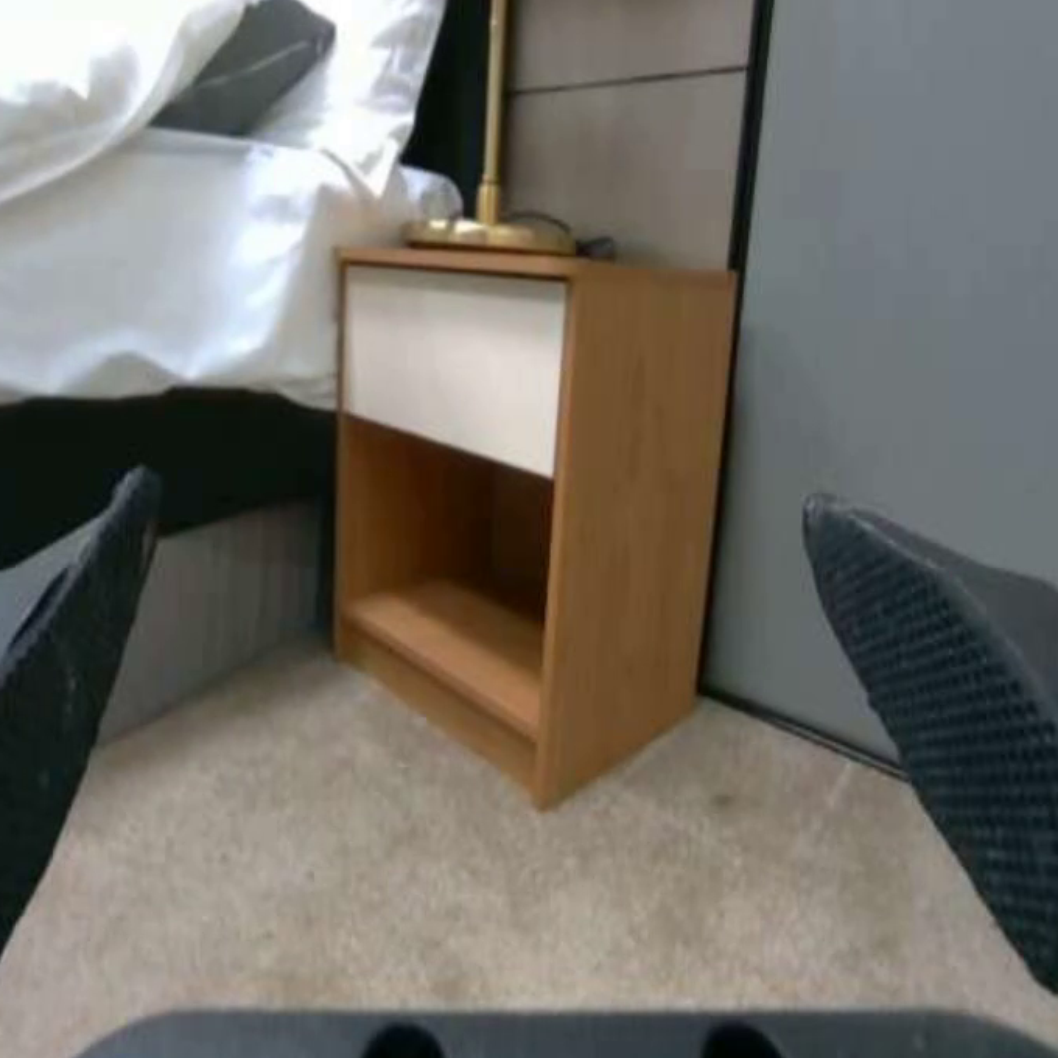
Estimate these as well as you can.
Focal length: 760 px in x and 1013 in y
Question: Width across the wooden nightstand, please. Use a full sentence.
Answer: The width of the wooden nightstand is 18.9 inches.

